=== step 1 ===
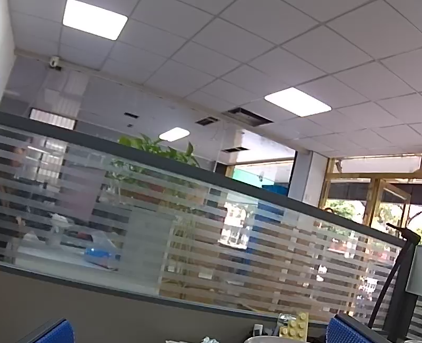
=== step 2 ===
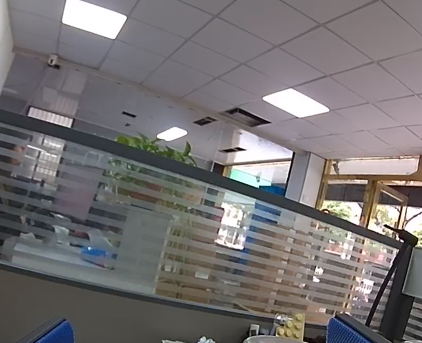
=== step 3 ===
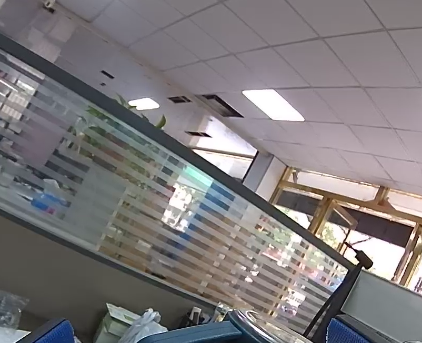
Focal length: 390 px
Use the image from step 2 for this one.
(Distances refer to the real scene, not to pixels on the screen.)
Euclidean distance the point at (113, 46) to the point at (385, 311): 3.71 m
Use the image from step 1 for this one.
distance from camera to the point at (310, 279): 0.69 m
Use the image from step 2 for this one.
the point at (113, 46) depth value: 3.84 m
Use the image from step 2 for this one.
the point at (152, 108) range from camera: 5.09 m
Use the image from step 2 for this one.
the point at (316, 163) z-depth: 5.37 m
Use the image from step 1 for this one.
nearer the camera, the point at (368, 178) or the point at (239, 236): The point at (239, 236)
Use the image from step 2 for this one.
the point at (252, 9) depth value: 2.65 m
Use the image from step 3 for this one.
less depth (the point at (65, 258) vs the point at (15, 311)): The point at (15, 311)
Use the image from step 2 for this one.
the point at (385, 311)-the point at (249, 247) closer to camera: The point at (249, 247)
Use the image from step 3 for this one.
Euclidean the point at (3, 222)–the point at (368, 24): 2.41 m
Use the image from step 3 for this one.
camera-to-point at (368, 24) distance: 2.27 m
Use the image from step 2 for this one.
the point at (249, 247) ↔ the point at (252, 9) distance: 2.40 m
